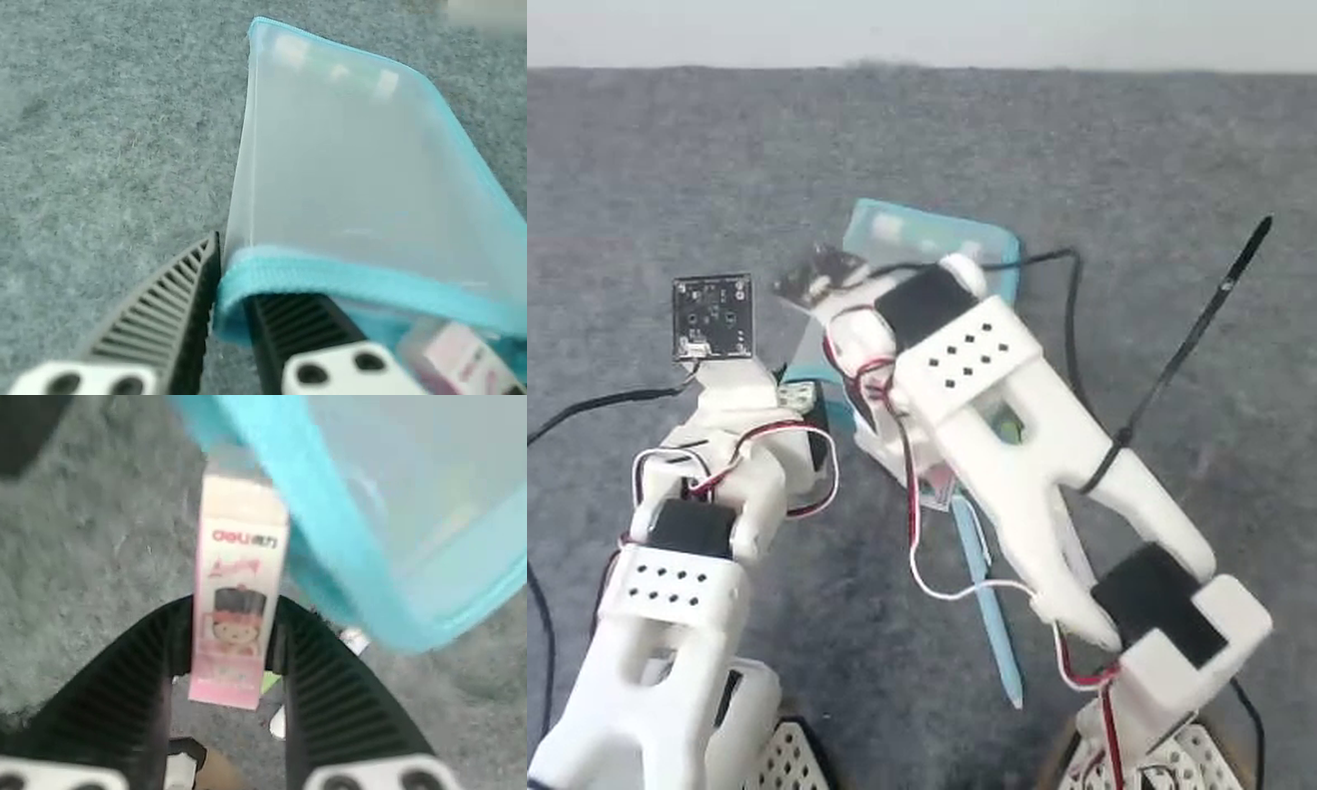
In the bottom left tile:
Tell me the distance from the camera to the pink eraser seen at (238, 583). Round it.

0.11 m

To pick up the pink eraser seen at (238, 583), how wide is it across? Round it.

0.02 m

